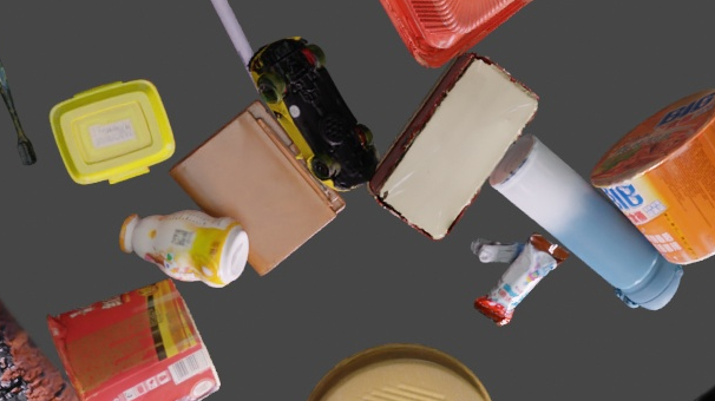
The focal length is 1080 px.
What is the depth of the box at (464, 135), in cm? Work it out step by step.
Edges: (506, 70), (398, 219)
Real size across the line of sight ≈ 17.2 cm
Apparent size = √((506 - 398)² + (219 - 70)²) = 184 px
Depth = focal length · real size / apparent size = 1080 · 17.2 / 184 = 101.0 cm
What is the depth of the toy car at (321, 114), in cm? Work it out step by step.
Edges: (272, 41), (358, 187)
Real size across the line of sight ≈ 15.4 cm
Apparent size = √((358 - 272)² + (187 - 41)²) = 169 px
Depth = focal length · real size / apparent size = 1080 · 15.4 / 169 = 98.4 cm
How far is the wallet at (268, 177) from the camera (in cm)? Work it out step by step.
Edges: (212, 135), (305, 243)
Real size across the line of sight ≈ 13.1 cm
Apparent size = √((305 - 212)² + (243 - 135)²) = 143 px
Depth = focal length · real size / apparent size = 1080 · 13.1 / 143 = 98.9 cm
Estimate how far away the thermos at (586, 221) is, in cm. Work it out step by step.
Edges: (505, 153), (671, 299)
Real size across the line of sight ≈ 21.8 cm
Apparent size = √((671 - 505)² + (299 - 153)²) = 221 px
Depth = focal length · real size / apparent size = 1080 · 21.8 / 221 = 106.5 cm
